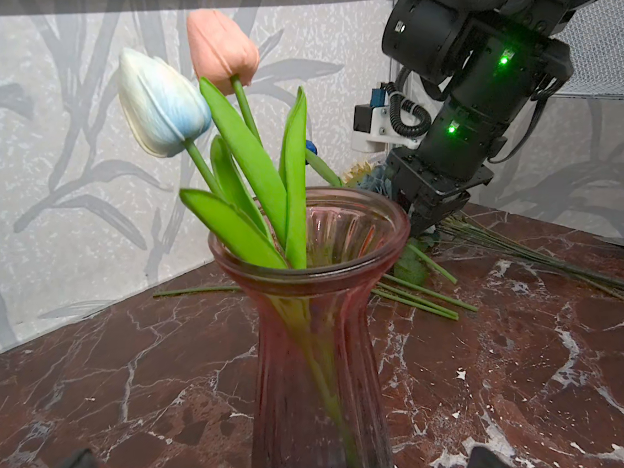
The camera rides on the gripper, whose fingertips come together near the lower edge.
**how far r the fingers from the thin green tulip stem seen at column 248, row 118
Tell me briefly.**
160mm in a straight line.

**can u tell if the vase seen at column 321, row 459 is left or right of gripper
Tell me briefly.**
Easy: right.

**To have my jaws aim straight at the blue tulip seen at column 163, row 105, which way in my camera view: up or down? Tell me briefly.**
Up.

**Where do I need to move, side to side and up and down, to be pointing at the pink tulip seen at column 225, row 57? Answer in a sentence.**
Slide 27mm to the left and 88mm up.

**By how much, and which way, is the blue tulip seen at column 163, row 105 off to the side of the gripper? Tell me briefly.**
Should be 50mm to the left.

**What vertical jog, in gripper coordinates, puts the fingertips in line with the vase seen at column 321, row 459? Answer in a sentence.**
Move the gripper 108mm down.

